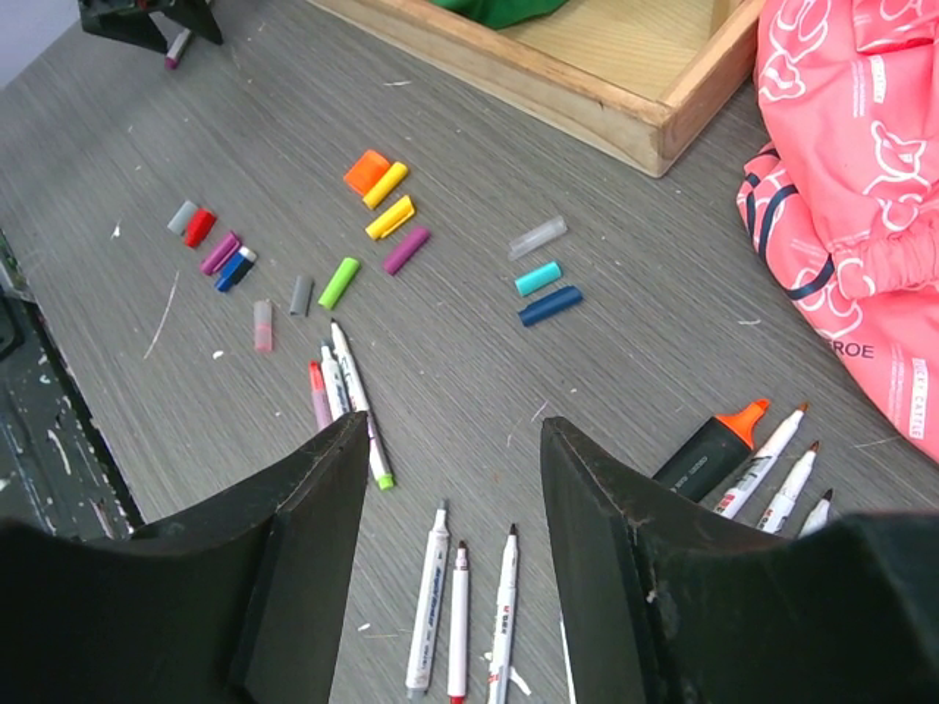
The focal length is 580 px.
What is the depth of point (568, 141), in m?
0.42
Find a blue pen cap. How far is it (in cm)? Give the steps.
Position in the image: (546, 275)
Endpoints: (519, 288), (559, 268)
Span in pixels = √((559 − 519)² + (288 − 268)²) = 45 px
Physical span ≈ 3.0 cm
Distance = focal length × physical span ÷ span in pixels = 580 × 3.0 ÷ 45 = 38.7 cm
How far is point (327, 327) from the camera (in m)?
0.43
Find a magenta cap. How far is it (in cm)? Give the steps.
Position in the image: (418, 235)
Endpoints: (386, 270), (424, 229)
Span in pixels = √((424 − 386)² + (270 − 229)²) = 56 px
Physical span ≈ 4.1 cm
Distance = focal length × physical span ÷ span in pixels = 580 × 4.1 ÷ 56 = 42.5 cm
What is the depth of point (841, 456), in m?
0.31
